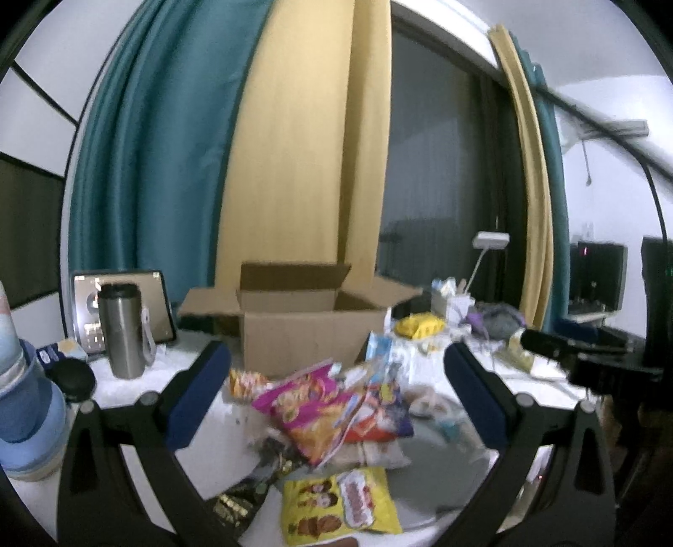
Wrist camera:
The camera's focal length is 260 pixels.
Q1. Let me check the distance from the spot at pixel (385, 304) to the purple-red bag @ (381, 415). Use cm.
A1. 27.8 cm

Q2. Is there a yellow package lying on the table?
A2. Yes, there is a yellow package on the table.

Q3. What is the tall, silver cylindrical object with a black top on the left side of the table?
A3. A steel tumbler

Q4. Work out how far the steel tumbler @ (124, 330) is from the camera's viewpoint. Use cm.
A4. 29.6 cm

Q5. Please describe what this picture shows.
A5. A gripper is positioned over a white table cluttered with colorful packages and other items, in a room with tall curtains.

